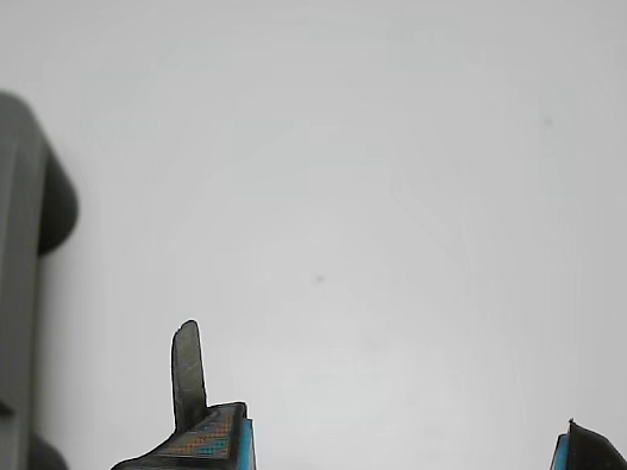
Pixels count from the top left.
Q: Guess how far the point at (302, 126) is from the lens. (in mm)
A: About 347 mm.
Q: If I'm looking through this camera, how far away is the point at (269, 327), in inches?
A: 12 in from the camera.
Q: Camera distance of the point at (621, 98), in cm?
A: Looks like 35 cm.
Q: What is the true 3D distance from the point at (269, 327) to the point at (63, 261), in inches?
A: Close to 4 in.
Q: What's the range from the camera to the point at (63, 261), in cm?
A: 32 cm, roughly.
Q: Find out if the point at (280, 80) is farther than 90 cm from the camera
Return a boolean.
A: False
